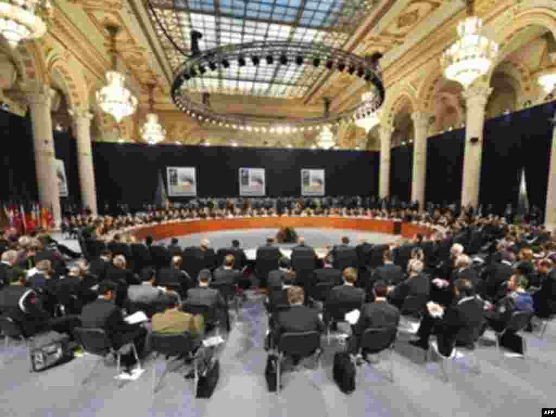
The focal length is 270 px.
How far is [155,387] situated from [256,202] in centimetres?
1313

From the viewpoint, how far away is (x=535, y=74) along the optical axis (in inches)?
447

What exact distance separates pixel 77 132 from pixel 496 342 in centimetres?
1480

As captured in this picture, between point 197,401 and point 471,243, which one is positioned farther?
point 471,243

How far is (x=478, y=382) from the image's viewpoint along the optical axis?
3.02 m

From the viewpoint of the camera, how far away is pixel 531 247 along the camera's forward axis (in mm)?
6230

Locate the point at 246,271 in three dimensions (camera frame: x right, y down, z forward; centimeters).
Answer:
(-71, 142, 613)

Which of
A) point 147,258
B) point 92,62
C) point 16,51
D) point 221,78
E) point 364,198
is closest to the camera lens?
point 147,258

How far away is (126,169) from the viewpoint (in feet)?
51.8

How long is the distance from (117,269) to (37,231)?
17.1ft

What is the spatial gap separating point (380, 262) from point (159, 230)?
28.9 ft

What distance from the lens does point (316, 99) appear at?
19000 millimetres

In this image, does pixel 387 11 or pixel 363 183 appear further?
pixel 363 183

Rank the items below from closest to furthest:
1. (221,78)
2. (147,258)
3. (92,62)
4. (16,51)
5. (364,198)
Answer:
(147,258), (16,51), (92,62), (221,78), (364,198)

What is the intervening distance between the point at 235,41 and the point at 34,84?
7.51 meters

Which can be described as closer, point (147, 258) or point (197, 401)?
point (197, 401)

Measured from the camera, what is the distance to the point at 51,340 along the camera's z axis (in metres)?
3.85

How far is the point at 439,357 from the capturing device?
3498 mm

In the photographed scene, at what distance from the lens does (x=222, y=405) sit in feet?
8.89

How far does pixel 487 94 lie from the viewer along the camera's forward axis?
988 centimetres

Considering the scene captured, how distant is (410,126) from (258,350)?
2167cm

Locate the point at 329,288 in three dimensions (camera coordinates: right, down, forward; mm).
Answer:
(814, 1274, 4352)

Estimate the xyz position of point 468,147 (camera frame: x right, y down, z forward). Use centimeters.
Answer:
(716, -228, 1030)
